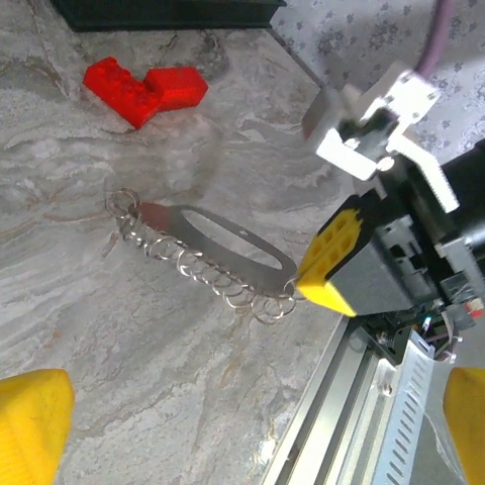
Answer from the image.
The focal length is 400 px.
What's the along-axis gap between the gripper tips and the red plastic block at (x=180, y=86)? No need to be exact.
The gripper's remaining advance to be level with the red plastic block at (x=180, y=86) is 14 inches.
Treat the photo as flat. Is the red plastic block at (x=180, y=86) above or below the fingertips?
In the photo, the red plastic block at (x=180, y=86) is above the fingertips.
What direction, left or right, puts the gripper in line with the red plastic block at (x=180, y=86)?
For alignment with the red plastic block at (x=180, y=86), the direction of travel is left.
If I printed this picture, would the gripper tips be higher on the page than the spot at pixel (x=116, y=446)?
Yes.
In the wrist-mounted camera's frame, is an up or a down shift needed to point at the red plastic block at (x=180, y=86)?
To point straight at the red plastic block at (x=180, y=86), the robot's hand shifts in its camera picture up.
